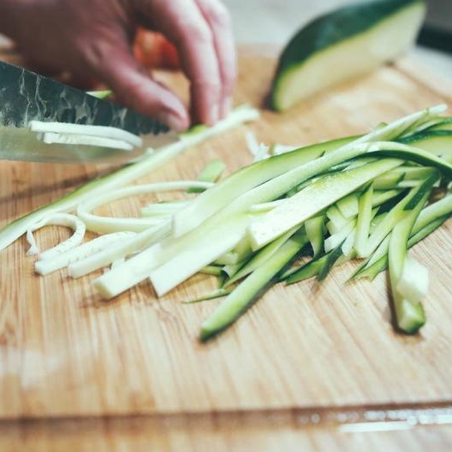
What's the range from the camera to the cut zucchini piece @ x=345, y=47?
69.5 centimeters
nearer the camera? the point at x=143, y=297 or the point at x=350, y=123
the point at x=143, y=297
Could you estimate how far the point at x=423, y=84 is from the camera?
69.8 centimeters
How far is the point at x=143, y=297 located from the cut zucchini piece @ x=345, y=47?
28.6 centimeters
